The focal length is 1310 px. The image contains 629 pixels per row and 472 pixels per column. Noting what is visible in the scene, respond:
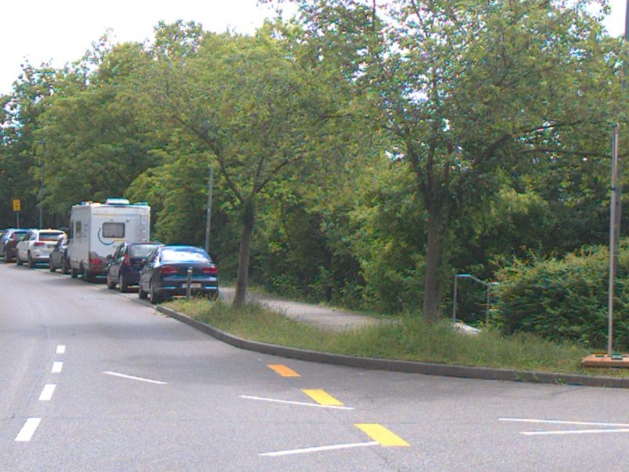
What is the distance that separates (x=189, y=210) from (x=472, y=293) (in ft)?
96.5

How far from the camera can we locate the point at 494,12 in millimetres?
18124

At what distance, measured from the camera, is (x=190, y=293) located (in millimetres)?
32148

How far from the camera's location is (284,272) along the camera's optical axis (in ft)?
150

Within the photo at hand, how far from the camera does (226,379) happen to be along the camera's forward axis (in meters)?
16.1

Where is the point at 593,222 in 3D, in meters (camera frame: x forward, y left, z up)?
(28.49, -5.97, 0.26)

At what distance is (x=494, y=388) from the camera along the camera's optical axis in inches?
623

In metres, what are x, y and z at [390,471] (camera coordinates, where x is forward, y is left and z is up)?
(9.51, -0.55, -1.63)

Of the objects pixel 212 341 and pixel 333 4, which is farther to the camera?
pixel 212 341

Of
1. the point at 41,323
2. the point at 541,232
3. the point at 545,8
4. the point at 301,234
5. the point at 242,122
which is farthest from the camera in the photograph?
the point at 301,234

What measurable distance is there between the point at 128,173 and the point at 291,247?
94.3 ft

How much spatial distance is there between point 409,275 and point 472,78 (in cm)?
1199

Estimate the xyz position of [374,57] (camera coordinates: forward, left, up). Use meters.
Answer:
(17.23, -0.77, 2.23)

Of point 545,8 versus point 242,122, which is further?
point 242,122

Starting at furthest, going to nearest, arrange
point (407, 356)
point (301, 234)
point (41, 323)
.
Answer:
point (301, 234) → point (41, 323) → point (407, 356)

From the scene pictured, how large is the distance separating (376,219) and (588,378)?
1438 centimetres

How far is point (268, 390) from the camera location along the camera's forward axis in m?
15.0

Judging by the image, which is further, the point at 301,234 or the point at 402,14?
the point at 301,234

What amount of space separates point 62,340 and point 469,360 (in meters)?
7.80

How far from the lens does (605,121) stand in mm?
19108

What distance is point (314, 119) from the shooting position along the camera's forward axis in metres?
20.5

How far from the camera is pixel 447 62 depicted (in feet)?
58.1

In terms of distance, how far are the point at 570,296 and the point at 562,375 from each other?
19.3 feet
